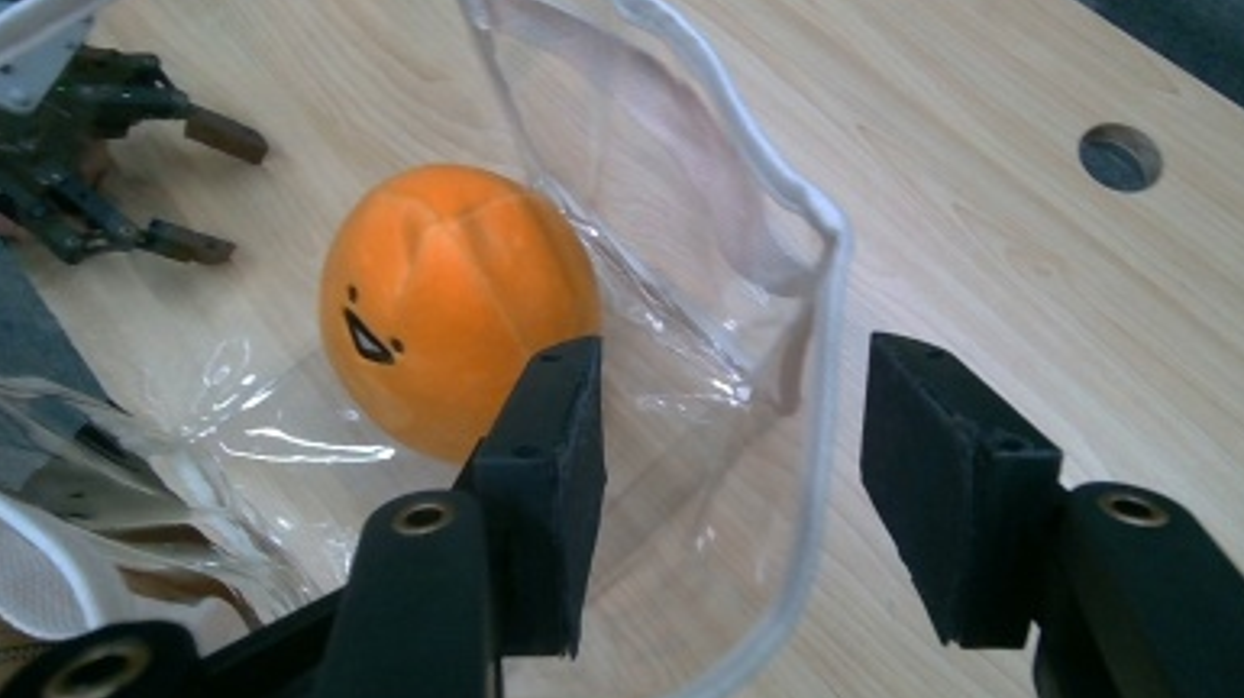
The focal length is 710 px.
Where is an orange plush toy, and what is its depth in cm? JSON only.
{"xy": [457, 276], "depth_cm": 24.3}
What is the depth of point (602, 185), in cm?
41.3
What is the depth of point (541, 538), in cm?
7.3
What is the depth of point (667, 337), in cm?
37.8
